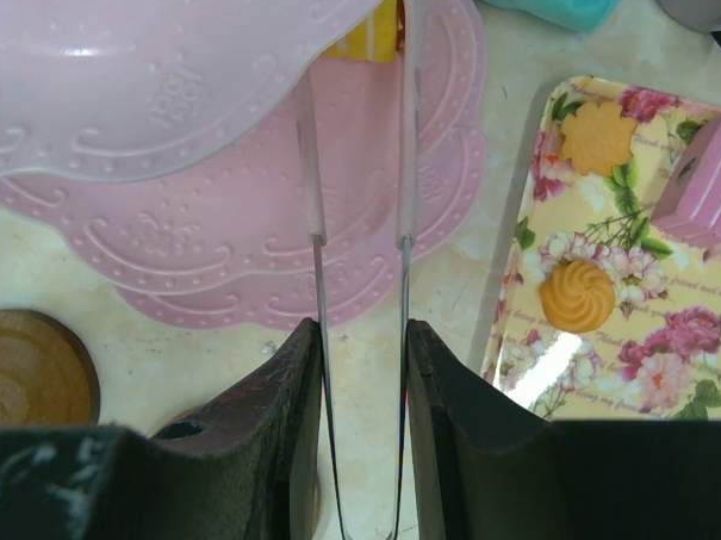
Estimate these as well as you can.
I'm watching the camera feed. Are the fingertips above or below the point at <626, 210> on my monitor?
In the camera image, the fingertips are below the point at <626, 210>.
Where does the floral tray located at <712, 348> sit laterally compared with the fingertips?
Just about 19.3 cm right.
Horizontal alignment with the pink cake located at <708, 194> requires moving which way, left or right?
Right for the pink cake located at <708, 194>.
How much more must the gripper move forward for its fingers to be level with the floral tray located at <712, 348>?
Something like 6.9 cm.
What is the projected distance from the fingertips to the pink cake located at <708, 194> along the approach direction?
Approx. 12.0 cm.
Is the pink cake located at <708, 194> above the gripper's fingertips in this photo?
Yes.
